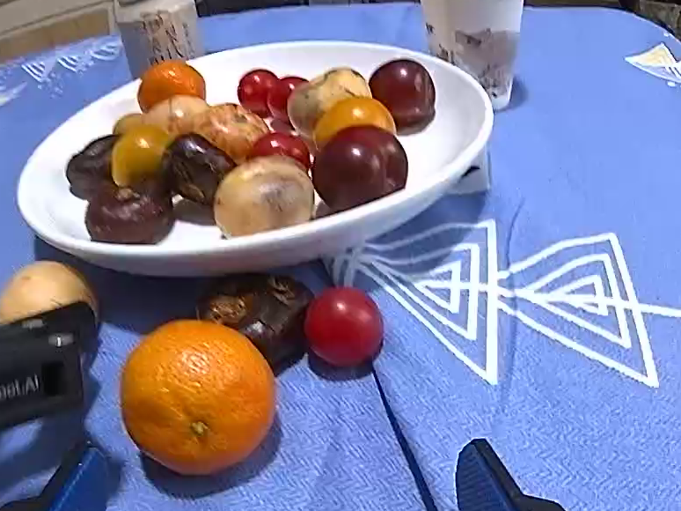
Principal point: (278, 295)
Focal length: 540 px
Determine the vector, in centimetres, from the camera's origin to the paper cup, with components along x right, y down, z forward.
[11.3, -17.4, 27.4]
